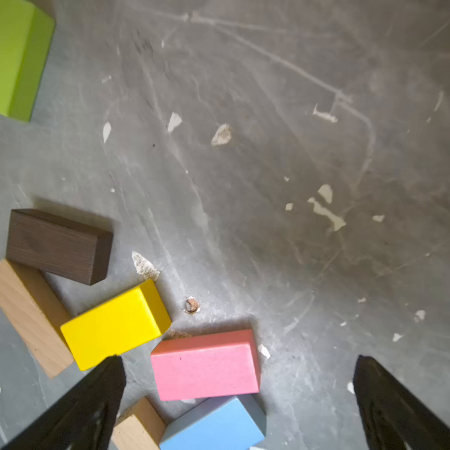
Input: Which way could the dark brown block at (54, 244) slide in the image and risk hitting the pink block at (201, 366), right or left?
Output: right
Input: Putting the dark brown block at (54, 244) and the pink block at (201, 366) in a lunchbox without changing their sideways order in the image, on which side does the pink block at (201, 366) end up: right or left?
Output: right
Input: From the camera's view, does putting your hand on the left side of the tan block at (17, 285) and pushing move the tan block at (17, 285) toward the teal rectangular block at (224, 424)?
Output: yes
Input: Scanning sideways across the image, starting from which edge, right or left, would the tan block at (17, 285) turn up sooner?
Output: left
